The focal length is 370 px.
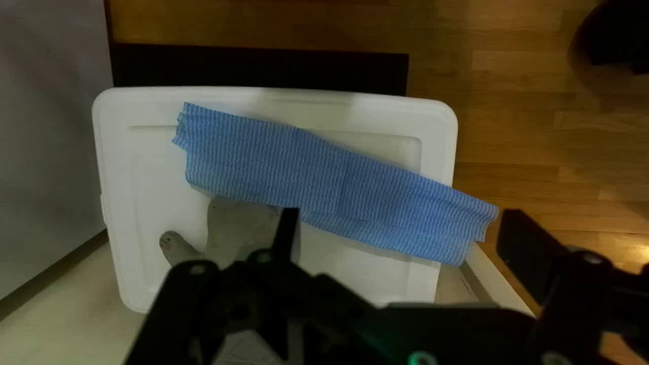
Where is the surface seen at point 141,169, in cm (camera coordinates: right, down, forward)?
(-30.2, -2.4, 60.9)

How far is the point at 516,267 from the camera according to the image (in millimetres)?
146

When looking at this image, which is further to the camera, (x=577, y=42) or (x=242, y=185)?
(x=577, y=42)

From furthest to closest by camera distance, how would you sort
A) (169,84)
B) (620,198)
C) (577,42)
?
(620,198), (577,42), (169,84)

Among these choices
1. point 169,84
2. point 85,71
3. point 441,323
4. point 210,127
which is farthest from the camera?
point 85,71

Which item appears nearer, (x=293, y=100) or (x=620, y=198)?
(x=293, y=100)

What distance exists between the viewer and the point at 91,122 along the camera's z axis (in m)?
0.991

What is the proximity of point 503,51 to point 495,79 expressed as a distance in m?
0.084

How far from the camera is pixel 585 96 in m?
1.178

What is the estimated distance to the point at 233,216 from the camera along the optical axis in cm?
60.4

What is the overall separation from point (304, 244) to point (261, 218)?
3.48 inches

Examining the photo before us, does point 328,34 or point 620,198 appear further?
point 620,198

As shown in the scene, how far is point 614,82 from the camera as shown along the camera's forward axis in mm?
1158

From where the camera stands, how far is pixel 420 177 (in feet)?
1.917

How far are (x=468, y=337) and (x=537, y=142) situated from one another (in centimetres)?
134.0

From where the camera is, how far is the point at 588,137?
121.6cm

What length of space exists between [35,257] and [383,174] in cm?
80.7

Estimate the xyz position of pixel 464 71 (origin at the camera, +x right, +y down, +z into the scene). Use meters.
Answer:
(0.435, -0.354, 1.170)

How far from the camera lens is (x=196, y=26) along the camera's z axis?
1124mm

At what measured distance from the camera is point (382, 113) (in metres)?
0.567

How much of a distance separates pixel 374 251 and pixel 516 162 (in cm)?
85.7

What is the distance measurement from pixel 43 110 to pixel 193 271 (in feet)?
3.146

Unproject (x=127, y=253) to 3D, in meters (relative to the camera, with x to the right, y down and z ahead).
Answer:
(-0.351, 0.123, 0.656)
